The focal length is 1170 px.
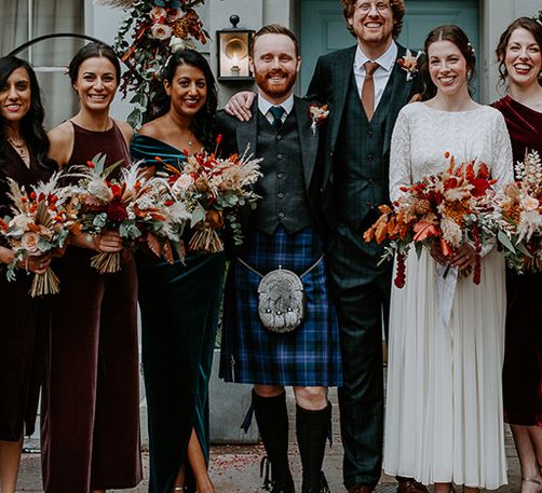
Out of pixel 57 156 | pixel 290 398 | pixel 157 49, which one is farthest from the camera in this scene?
pixel 290 398

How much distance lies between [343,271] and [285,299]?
0.32 m

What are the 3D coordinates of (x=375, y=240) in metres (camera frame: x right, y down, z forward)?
(0.47, -0.03, 5.29)

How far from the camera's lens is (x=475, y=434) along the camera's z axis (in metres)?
5.00

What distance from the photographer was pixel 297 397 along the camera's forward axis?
538 centimetres

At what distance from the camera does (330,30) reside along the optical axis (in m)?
8.75

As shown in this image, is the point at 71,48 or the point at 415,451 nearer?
the point at 415,451

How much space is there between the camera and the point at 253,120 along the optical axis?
17.1ft

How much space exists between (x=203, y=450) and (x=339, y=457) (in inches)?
54.6

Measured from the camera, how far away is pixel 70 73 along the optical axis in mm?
5069

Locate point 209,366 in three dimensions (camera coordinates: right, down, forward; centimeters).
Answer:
(-28, 55, 536)

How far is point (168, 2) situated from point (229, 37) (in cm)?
204

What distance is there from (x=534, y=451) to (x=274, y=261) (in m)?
1.51

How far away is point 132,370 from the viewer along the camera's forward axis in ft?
16.9

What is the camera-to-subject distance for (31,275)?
16.0 feet

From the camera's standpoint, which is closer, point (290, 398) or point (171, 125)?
point (171, 125)

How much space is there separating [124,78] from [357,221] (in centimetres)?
178

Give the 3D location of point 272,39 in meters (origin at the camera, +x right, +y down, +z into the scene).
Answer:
(0.01, -0.91, 5.14)

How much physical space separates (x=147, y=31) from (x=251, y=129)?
3.94 feet

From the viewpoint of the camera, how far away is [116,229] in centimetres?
479

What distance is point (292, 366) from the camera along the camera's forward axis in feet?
17.2

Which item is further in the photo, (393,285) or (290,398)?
(290,398)

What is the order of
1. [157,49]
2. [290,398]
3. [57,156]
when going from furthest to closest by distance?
1. [290,398]
2. [157,49]
3. [57,156]
